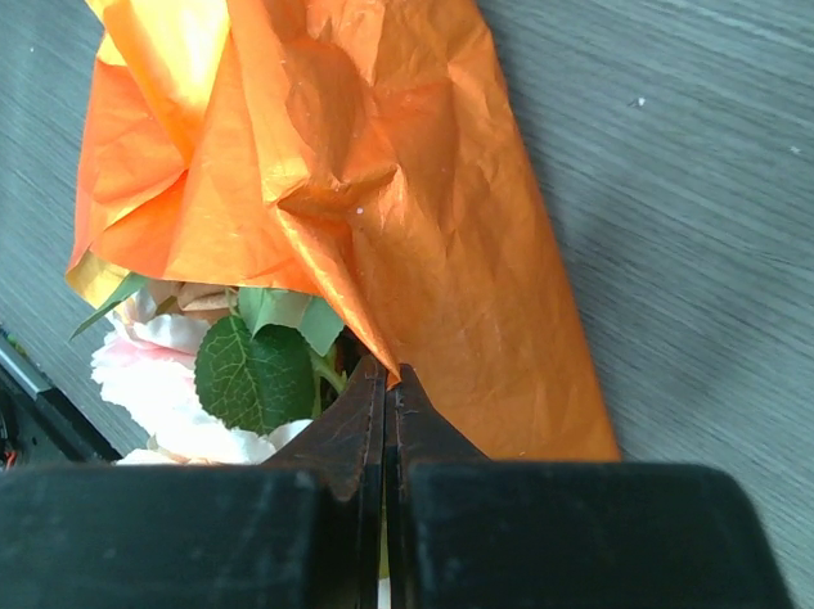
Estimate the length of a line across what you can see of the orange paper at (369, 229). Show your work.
Actual size ~ 17.7 cm
Endpoints: (76, 229), (551, 229)
Apparent size = 551 - 76 = 475 px
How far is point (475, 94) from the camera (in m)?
0.18
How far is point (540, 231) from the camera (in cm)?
18.1
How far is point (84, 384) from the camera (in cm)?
35.7
